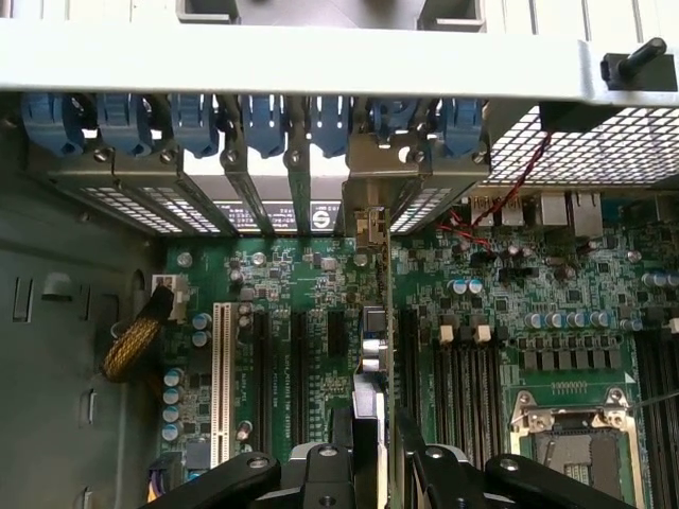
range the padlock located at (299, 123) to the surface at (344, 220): Not in view
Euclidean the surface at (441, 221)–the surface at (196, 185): 14.6 centimetres
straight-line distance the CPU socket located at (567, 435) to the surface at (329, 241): 17.6 centimetres
